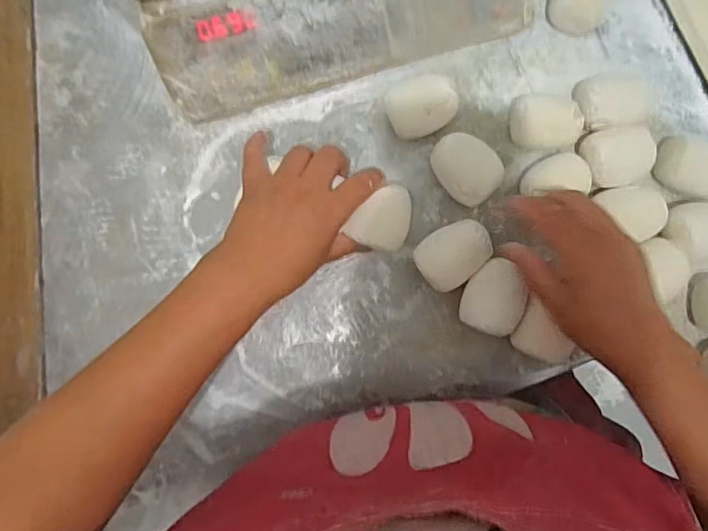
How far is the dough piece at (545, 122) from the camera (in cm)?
45.0
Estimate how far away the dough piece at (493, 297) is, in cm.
42.6
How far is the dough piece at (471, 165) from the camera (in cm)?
44.1
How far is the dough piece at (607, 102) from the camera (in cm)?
45.6
